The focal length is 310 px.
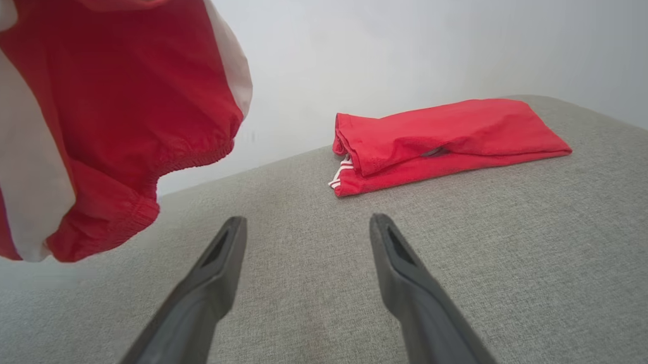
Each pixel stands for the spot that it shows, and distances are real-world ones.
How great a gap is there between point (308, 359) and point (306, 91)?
464 millimetres

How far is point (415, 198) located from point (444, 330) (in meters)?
0.215

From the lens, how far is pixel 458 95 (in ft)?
1.905

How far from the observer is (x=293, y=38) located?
0.517 metres

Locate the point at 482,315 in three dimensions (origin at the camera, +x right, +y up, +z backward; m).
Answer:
(0.092, -0.077, -0.177)

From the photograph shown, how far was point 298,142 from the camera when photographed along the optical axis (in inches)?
23.61

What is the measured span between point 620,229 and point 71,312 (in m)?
0.429

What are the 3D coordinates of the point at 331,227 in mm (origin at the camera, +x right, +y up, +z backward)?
(6, -40, -268)

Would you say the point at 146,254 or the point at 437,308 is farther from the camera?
the point at 146,254

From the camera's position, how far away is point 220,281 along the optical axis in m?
0.078

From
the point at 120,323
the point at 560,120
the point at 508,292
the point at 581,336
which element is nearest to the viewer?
the point at 581,336

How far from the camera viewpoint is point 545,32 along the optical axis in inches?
21.14

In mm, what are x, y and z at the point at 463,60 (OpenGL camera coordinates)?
(244, 214, -552)

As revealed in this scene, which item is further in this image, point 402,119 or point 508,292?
point 402,119

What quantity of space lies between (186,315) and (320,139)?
1.793 feet

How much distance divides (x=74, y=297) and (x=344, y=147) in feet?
0.979

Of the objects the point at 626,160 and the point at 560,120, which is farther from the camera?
the point at 560,120

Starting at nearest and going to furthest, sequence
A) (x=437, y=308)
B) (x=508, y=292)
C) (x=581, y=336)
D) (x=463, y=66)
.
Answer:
(x=437, y=308) → (x=581, y=336) → (x=508, y=292) → (x=463, y=66)

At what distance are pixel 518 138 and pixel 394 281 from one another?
0.270m

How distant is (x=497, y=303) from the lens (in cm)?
18.0

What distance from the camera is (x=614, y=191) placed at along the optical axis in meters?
0.230

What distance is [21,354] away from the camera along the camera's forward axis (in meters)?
0.229

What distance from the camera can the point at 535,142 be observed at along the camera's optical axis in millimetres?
286
